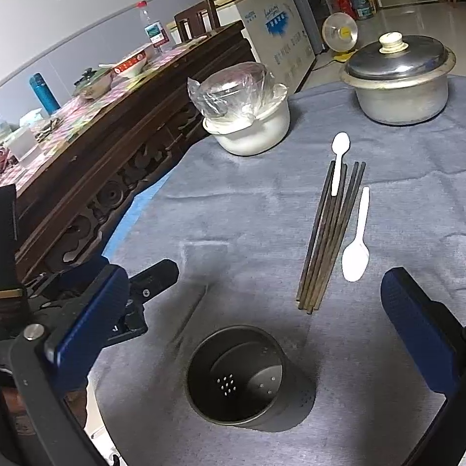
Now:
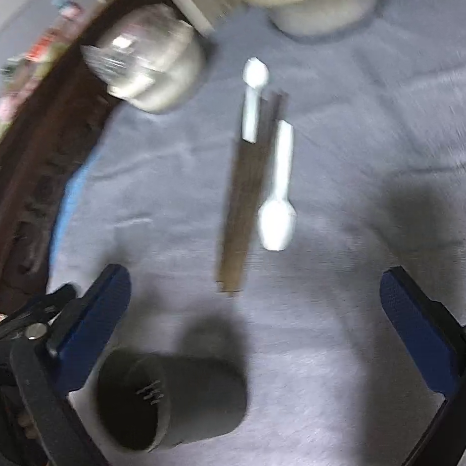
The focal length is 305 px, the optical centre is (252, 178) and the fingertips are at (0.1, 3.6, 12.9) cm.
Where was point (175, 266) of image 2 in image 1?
[255, 286]
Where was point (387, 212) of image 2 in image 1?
[440, 261]
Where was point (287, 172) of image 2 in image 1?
[364, 224]
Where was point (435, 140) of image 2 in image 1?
out of view
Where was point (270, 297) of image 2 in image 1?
[343, 316]
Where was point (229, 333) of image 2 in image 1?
[305, 342]
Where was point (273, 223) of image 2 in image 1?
[353, 261]
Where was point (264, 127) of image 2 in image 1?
[345, 187]
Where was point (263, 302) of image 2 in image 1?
[337, 319]
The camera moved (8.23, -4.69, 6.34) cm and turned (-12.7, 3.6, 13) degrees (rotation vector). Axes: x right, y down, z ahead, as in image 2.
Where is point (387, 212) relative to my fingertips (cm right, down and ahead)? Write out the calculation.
Match in image 1: (440, 261)
Lens distortion: too large to triangulate
Depth by eye ≈ 23.2 cm
Right of the camera ≈ 11.1 cm
Down from the camera ≈ 2.8 cm
From the fingertips = (right, down, depth) − fingertips = (11.1, 2.8, 23.2) − (0.1, 3.6, 12.9) = (11.0, -0.8, 10.3) cm
Between the fingers? no
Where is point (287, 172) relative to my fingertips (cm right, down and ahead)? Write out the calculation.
Match in image 1: (364, 224)
Lens distortion: too large to triangulate
Depth by eye ≈ 30.7 cm
Right of the camera = (x − centre x) × depth ÷ focal length = (287 − 252) × 30.7 ÷ 305 = 3.5 cm
Down from the camera = (y − centre y) × depth ÷ focal length = (172 − 178) × 30.7 ÷ 305 = -0.6 cm
From the fingertips = (right, down, depth) − fingertips = (3.5, -0.6, 30.7) − (0.1, 3.6, 12.9) = (3.4, -4.2, 17.8) cm
Between the fingers? no
